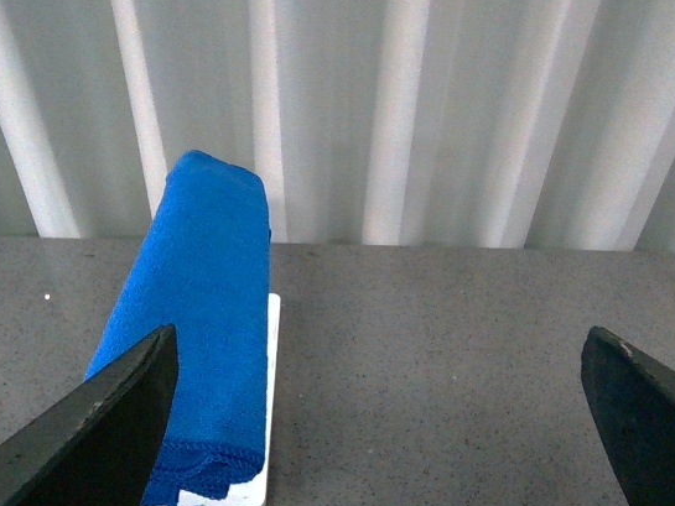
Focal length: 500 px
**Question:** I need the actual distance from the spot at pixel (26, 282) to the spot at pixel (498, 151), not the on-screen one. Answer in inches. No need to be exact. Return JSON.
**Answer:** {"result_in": 23}

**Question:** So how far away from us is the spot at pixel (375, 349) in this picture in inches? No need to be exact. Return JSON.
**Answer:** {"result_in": 20}

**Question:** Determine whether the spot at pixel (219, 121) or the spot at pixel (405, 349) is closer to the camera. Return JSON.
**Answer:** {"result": "spot at pixel (405, 349)"}

